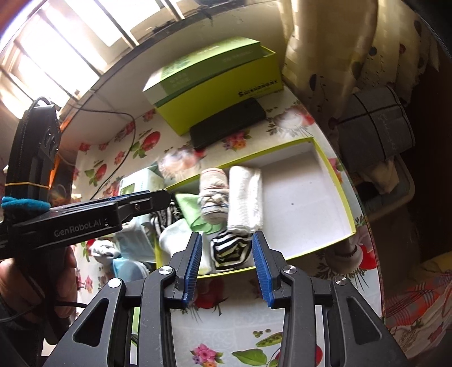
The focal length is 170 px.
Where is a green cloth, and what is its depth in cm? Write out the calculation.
Pixel: (187, 201)
Edges: (177, 193), (212, 233)
Span in pixels = √((212 − 177)² + (233 − 193)²) = 53 px
Physical span ≈ 8.8 cm
Depth = focal length × physical span / span in pixels = 170 × 8.8 / 53 = 28.2 cm
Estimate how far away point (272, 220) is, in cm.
23.6
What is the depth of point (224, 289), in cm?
22.5
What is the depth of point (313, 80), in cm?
29.5
